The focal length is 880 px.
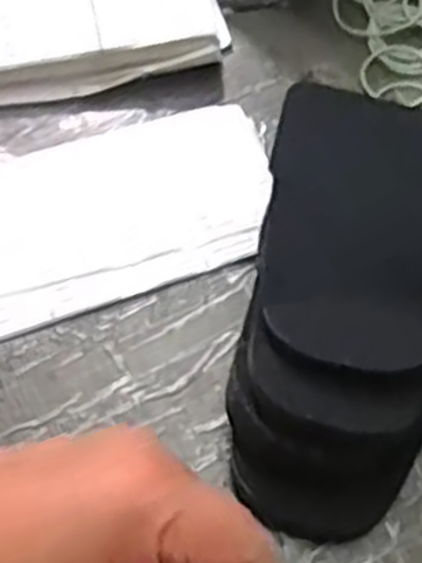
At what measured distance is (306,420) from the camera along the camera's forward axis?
367 mm

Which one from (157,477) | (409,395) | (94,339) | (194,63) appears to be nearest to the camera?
(157,477)

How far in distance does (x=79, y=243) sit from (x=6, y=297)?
0.160 feet

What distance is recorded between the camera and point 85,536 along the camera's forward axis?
0.24 m

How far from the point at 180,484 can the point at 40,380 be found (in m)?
0.20

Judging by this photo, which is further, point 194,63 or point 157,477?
point 194,63

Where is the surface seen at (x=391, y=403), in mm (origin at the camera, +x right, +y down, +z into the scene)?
(72, 49, 366)

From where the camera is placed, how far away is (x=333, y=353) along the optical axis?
14.51 inches

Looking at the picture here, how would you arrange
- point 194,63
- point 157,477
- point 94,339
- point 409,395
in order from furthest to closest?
1. point 194,63
2. point 94,339
3. point 409,395
4. point 157,477

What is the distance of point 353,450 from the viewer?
1.249 feet

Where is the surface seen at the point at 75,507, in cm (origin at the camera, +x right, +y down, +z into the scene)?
(-3.8, 6.4, 24.6)

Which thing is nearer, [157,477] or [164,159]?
[157,477]

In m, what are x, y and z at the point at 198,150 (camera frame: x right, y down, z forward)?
(-0.007, -0.073, 0.495)

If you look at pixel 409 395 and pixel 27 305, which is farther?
pixel 27 305

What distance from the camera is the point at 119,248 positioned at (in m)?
0.47

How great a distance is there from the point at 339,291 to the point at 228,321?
0.09 meters

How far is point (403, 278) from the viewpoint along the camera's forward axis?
0.39 metres

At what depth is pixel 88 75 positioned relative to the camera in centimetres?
50.3

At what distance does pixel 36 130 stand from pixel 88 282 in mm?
102

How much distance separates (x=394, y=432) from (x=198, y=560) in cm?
13.8

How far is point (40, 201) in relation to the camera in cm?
47.5

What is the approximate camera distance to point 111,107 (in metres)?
0.51

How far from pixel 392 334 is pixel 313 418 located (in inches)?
1.92
